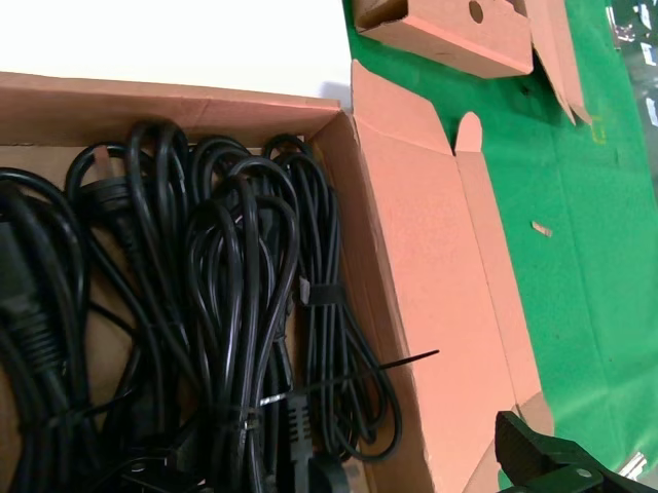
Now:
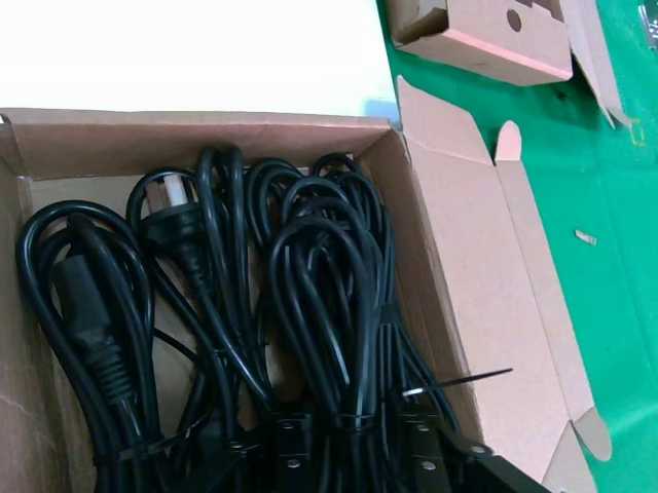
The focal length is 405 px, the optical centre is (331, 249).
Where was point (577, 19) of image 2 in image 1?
[544, 15]
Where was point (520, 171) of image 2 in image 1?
[480, 162]
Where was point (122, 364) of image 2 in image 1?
[50, 333]
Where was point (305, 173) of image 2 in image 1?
[256, 152]
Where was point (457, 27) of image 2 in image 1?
[416, 14]
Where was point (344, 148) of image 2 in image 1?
[296, 129]
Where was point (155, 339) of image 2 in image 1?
[90, 310]
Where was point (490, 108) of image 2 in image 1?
[454, 98]
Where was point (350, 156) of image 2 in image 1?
[301, 137]
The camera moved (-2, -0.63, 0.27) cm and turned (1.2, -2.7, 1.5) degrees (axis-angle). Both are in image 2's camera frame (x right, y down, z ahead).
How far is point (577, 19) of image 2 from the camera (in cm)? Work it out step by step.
In image 1: (544, 15)
Lens distortion: small
Corrected for the turn = (544, 15) rotated by (-1.2, 2.7, -1.5) degrees = (560, 15)
Parallax in x = 560 - 577 = -17 px
Pixels from centre = 560 - 331 = 229 px
Depth = (focal length * move right - pixels from centre * move ahead) / parallax = (405 * (-2) - 229 * 0.27) / (-17) = (-810 - 61.83) / (-17) = -871.83 / (-17) = 51.3 cm
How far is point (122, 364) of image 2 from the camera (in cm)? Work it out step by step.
In image 1: (50, 333)
Lens distortion: small
Corrected for the turn = (50, 333) rotated by (-1.2, 2.7, -1.5) degrees = (78, 346)
Parallax in x = 78 - 122 = -44 px
Pixels from centre = 78 - 331 = -253 px
Depth = (focal length * move right - pixels from centre * move ahead) / parallax = (405 * (-2) - (-253) * 0.27) / (-44) = (-810 - (-68.31)) / (-44) = -741.69 / (-44) = 16.9 cm
